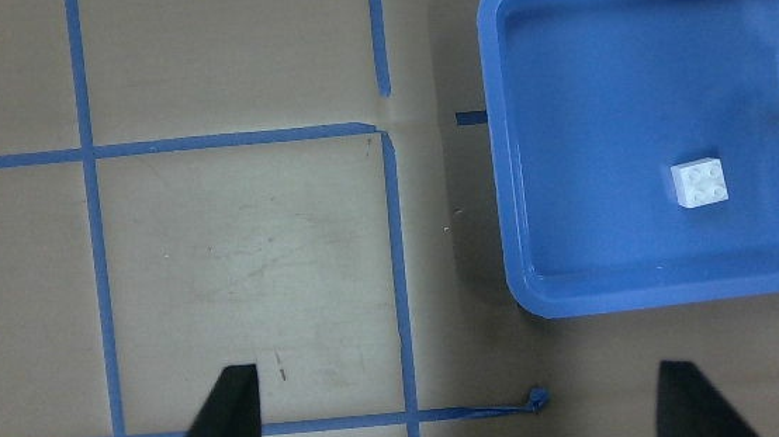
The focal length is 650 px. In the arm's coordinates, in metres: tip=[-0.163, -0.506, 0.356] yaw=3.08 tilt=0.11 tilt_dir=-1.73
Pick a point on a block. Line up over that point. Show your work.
Block: pixel (699, 183)
Where the gripper would land: (426, 204)
Gap right in the image ≈ 0.211 m
Gap up in the image ≈ 0.014 m
Image right, in the arm's axes = (cos(yaw), sin(yaw)) = (cos(3.08), sin(3.08)) = (-0.998, 0.062)
Image up, in the arm's axes = (-sin(yaw), cos(yaw)) = (-0.062, -0.998)
Move = gap right * image right + gap up * image up = 0.211 * (-0.998, 0.062) + 0.014 * (-0.062, -0.998) = (-0.211, -0.001) m
New position = tip + move = (-0.163, -0.506) + (-0.211, -0.001) = (-0.374, -0.507) m
Distance to move = sqrt((-0.211)^2 + (-0.001)^2) = 0.211 m
Already lined up (within 0.02 m)? 0.211 >= 0.02, so no
